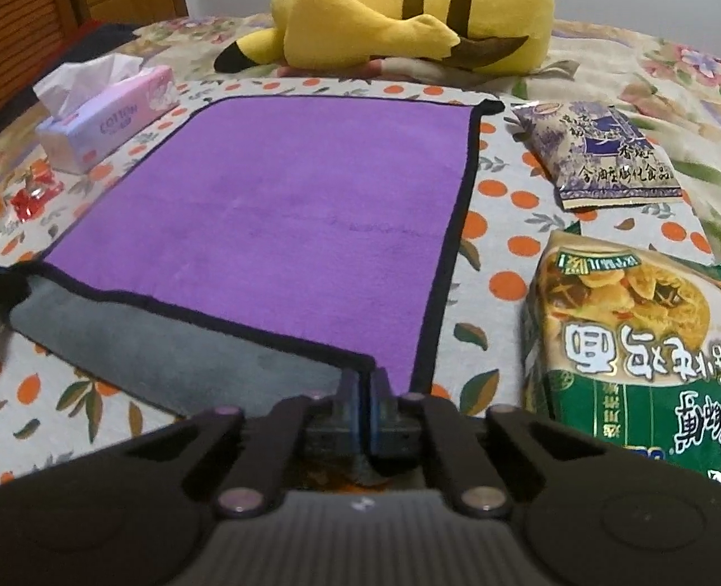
What distance separates point x=237, y=216 from the camera, in cm? -> 26.5
Find the distance between point x=462, y=454 and the camera. I need it in cm. -> 7.0
Point x=499, y=136 and point x=522, y=79: which of them is farther from the lens? -> point x=522, y=79
depth of point x=40, y=235
I need it in cm. -> 28.8
What's the depth to point x=316, y=283, in cm? -> 22.2
